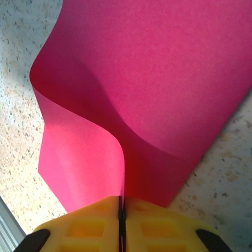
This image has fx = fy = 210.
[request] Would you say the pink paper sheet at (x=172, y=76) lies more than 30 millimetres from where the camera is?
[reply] Yes
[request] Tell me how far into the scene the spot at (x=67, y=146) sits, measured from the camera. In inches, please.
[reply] 4.9 inches from the camera.
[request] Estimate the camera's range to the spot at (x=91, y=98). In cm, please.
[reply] It's roughly 10.4 centimetres from the lens.
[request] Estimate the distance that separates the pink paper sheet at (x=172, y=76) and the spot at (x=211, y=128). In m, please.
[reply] approx 0.022 metres
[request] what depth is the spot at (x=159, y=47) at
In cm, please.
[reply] Looks like 7.6 centimetres.
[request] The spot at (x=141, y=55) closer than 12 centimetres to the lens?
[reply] Yes
